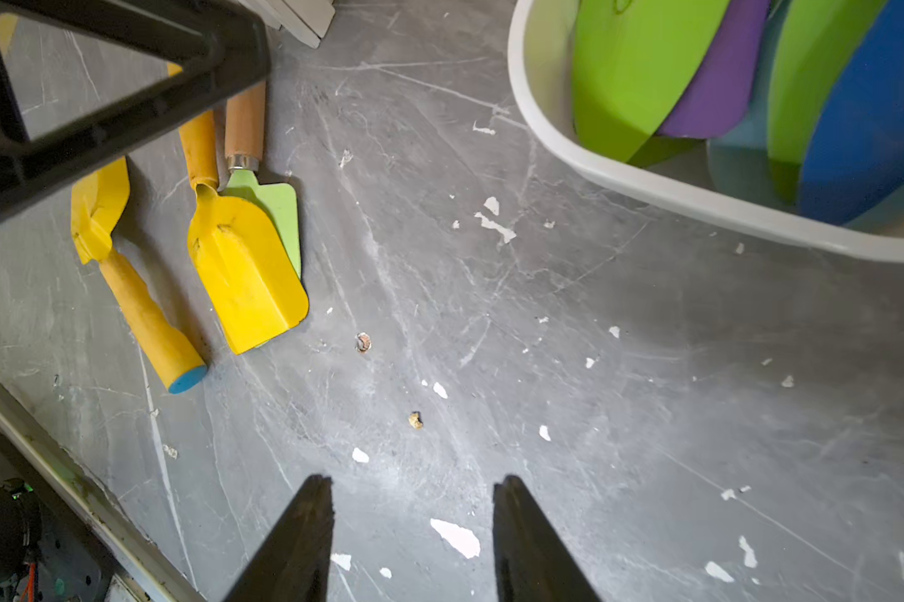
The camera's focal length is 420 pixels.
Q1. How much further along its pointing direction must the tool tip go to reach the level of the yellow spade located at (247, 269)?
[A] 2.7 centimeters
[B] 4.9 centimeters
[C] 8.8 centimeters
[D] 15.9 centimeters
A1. D

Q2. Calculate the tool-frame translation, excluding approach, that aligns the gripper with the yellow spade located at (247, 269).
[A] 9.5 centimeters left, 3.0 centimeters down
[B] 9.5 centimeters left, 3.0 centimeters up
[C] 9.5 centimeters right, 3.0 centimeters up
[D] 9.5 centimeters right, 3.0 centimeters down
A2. A

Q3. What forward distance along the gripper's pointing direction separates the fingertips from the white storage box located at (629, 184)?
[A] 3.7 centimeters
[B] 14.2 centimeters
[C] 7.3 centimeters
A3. C

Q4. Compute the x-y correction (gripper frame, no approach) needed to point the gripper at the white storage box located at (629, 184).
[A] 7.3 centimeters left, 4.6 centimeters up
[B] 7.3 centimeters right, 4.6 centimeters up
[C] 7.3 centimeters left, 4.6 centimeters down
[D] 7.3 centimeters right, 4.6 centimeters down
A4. B

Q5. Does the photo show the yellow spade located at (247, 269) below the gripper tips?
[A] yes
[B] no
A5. B

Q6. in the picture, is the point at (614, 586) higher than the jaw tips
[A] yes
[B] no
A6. B

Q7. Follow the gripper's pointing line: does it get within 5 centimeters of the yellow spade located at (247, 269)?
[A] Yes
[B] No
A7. B

